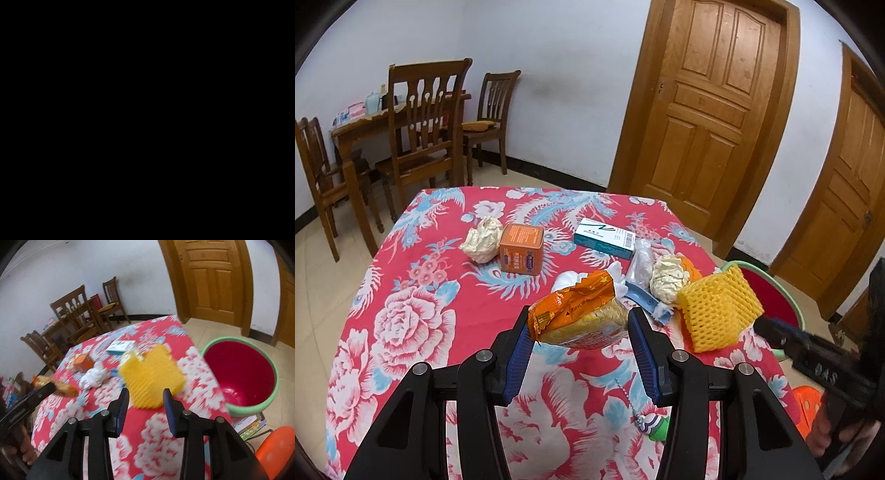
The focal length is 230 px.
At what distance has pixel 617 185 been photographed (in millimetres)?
1547

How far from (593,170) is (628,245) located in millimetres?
1392

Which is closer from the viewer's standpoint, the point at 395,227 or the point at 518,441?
the point at 518,441

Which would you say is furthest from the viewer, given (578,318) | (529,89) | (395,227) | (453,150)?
(529,89)

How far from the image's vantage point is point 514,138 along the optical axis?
1717mm

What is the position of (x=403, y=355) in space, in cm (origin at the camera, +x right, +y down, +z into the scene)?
(-18.0, 10.2, 15.6)

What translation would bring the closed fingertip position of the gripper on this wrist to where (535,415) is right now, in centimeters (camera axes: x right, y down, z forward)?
(-4.1, 10.2, 2.3)

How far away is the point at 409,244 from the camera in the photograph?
27.0 centimetres

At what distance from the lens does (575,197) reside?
46.6 centimetres

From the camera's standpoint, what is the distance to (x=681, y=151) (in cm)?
139.4

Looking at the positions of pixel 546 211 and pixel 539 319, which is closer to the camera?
pixel 539 319

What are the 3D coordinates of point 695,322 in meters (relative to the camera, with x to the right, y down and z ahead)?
(0.122, 0.078, 0.224)

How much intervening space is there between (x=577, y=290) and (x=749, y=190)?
149.1cm

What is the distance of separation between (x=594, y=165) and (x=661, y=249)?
4.422ft

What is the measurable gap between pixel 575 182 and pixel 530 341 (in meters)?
1.705

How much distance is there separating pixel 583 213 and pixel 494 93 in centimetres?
178.4

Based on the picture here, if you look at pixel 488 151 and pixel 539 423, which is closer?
pixel 539 423

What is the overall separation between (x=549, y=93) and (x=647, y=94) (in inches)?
28.17

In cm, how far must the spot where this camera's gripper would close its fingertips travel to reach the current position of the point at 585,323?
3.0

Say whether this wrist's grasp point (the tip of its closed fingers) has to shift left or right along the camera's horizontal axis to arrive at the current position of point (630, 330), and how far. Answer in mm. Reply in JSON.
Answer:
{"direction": "right", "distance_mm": 24}

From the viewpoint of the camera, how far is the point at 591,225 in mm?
353

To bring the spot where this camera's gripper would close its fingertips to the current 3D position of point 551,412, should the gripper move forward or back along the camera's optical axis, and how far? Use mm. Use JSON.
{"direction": "forward", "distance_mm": 28}

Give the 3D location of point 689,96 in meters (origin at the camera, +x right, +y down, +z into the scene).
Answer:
(0.706, -1.055, 1.151)

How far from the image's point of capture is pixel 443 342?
0.599 feet

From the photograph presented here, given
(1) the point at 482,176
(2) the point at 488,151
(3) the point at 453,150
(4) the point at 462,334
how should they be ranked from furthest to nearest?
1. (2) the point at 488,151
2. (1) the point at 482,176
3. (3) the point at 453,150
4. (4) the point at 462,334

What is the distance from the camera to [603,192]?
5.379ft

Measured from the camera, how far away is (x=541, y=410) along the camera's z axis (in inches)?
6.21
